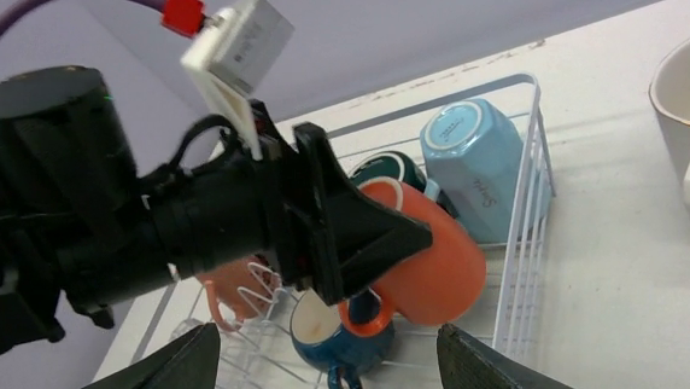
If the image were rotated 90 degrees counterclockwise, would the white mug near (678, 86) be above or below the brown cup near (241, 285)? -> above
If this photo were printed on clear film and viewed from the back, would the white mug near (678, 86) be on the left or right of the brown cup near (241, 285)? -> left
